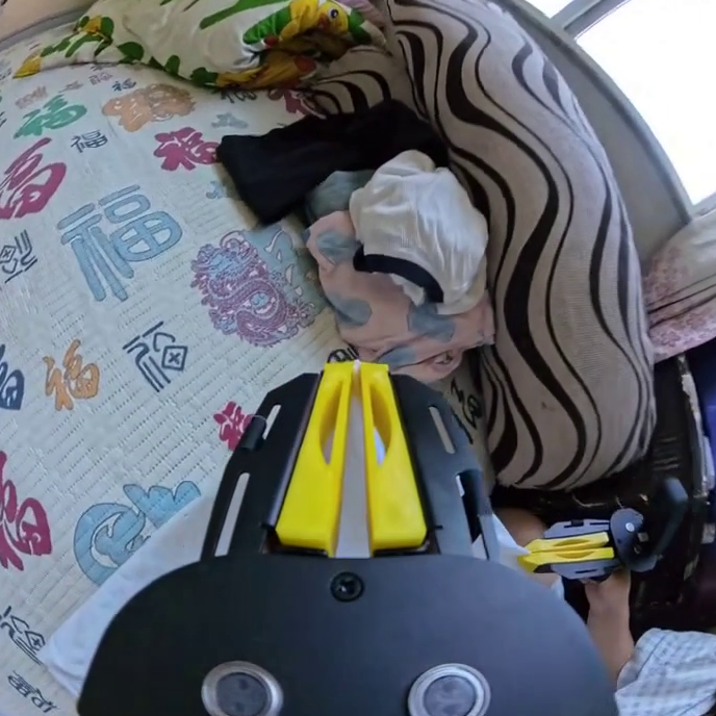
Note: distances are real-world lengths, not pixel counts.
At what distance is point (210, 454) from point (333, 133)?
524mm

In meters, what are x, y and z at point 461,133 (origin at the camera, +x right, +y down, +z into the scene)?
(0.156, -0.335, 0.345)

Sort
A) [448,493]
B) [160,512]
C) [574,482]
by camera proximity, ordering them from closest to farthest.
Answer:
[448,493]
[160,512]
[574,482]

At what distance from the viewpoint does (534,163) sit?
0.969 feet

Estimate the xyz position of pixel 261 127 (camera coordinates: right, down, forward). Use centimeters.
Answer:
(-19.5, -47.1, 46.7)

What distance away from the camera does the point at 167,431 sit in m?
0.256

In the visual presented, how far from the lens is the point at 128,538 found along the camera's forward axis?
20.0cm

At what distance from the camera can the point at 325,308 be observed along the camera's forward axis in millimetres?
402

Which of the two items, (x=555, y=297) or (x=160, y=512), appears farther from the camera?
(x=555, y=297)

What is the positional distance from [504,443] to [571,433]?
11.0 cm

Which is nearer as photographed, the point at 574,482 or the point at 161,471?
the point at 161,471

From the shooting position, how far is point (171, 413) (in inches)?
10.36

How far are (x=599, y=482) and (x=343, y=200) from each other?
2.126 ft

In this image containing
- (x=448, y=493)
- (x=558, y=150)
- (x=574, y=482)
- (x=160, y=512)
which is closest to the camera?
(x=448, y=493)

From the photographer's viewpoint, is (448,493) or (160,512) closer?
(448,493)

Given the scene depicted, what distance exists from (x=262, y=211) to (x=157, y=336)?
0.744 feet

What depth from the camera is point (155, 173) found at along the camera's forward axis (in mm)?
324

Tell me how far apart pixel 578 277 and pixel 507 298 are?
0.101m

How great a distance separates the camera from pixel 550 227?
0.303 metres

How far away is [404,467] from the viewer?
7.7 centimetres

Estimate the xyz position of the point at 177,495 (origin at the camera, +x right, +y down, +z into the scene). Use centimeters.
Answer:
(-18.2, 13.9, 24.1)

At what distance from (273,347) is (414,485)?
0.300 meters

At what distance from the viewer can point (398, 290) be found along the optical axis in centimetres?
36.6
